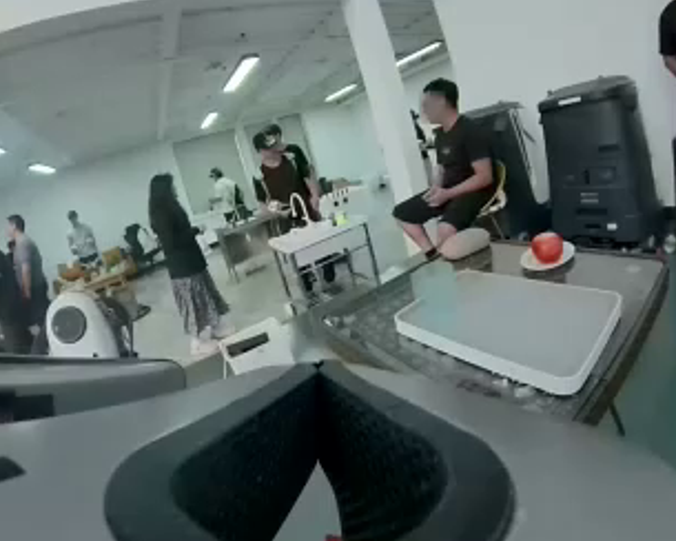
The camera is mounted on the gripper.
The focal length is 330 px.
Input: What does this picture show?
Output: A wide view of a busy indoor workspace with people, tables and a white tray on a dark table up close.
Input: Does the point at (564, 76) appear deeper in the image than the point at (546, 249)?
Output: yep
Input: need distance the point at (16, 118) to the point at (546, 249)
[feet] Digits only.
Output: 15.2
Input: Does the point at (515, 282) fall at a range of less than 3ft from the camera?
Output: yep
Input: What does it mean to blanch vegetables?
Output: Boil briefly, then cool in ice water.
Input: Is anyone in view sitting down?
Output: Yes, a man in dark clothes is sitting on the right.
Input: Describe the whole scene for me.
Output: A large room with white walls and ceiling lights has several people standing around and one man sitting on the right. In front is a dark table holding a white tray and a red, apple-like item on a small white dish. A small white sink stand with a curved faucet is further back, and big black cases stand by the right wall.
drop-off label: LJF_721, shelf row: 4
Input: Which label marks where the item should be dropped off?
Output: The drop-off label is LJF_721.
